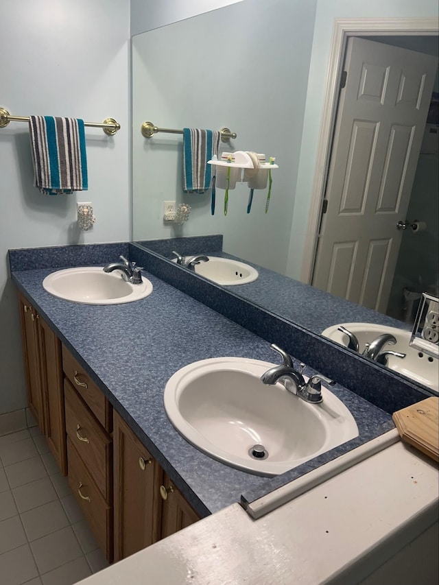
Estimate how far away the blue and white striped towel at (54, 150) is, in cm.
184.4
